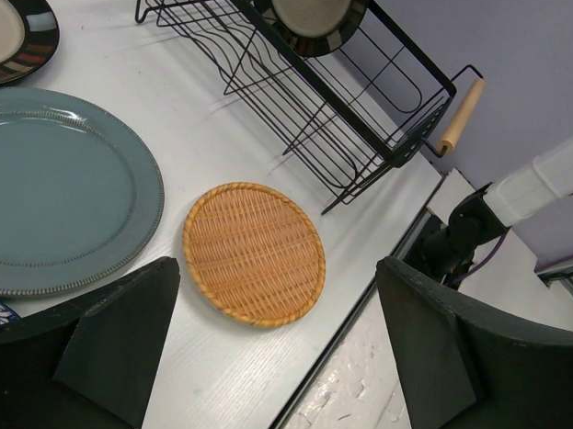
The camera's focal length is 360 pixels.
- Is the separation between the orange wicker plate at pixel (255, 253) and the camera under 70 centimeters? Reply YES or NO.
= YES
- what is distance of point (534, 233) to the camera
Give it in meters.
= 0.769
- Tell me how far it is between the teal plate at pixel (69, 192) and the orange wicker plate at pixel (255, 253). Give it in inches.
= 7.9
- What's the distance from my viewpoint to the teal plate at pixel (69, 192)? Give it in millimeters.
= 349
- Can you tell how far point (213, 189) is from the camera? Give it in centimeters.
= 41.6
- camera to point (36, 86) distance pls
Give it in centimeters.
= 39.1
